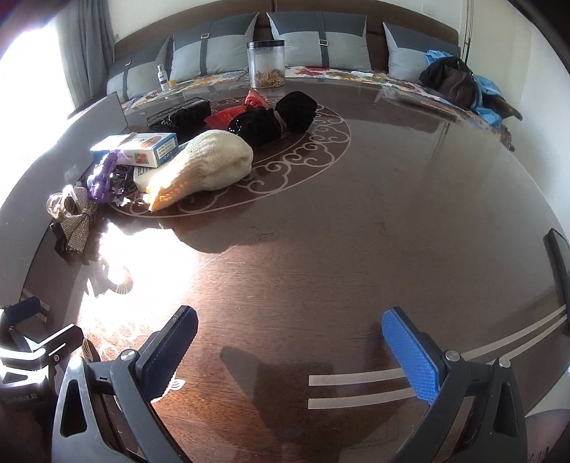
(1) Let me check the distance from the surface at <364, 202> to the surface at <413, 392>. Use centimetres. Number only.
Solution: 14.6
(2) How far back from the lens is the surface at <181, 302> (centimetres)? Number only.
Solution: 12.6
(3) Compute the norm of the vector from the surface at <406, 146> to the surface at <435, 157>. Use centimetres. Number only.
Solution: 4.3
